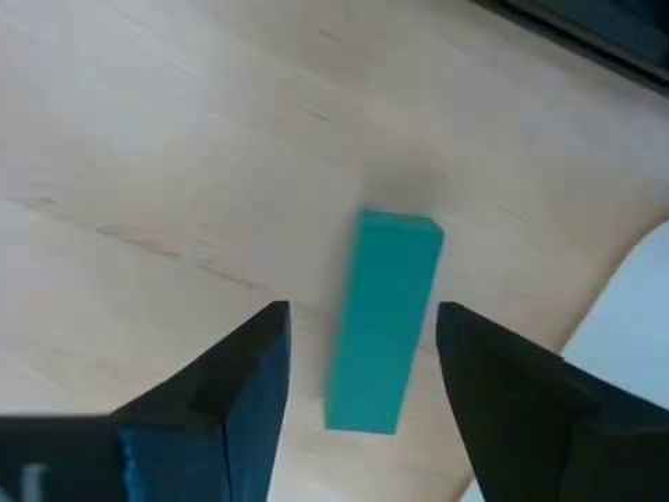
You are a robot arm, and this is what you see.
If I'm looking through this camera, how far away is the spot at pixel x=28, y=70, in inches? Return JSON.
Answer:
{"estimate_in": 5.0}
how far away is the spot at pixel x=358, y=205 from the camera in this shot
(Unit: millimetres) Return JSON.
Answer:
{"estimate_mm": 146}
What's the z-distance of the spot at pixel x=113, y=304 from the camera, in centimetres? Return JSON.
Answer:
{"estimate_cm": 15.3}
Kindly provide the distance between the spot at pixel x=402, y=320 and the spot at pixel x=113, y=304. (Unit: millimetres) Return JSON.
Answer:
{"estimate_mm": 98}
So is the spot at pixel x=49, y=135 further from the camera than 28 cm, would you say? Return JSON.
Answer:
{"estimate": false}
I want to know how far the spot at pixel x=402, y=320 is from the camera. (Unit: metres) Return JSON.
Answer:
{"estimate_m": 0.146}
